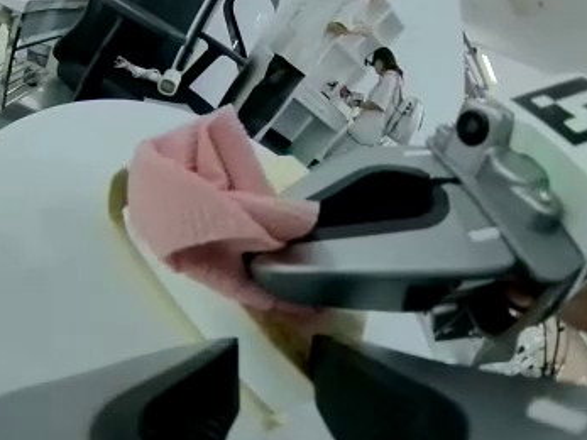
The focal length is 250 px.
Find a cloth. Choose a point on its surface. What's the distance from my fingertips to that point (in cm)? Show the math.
Where the fingertips would meet: pixel (289, 327), depth ~ 11.0 cm
Cloth: pixel (203, 205), depth ~ 9.6 cm
Forward = object depth - fingertip depth = 9.6 - 11.0 = -1.4 cm
Right of the fingertips ~ -3.4 cm
Down from the fingertips ~ -5.5 cm
Total distance = sqrt(forward**2 + right**2 + down**2) = sqrt((-1.4)**2 + (-3.4)**2 + (-5.5)**2) = 6.6 cm
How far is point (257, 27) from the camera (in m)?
1.185
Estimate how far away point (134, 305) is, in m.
0.128
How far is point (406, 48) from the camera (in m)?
2.385
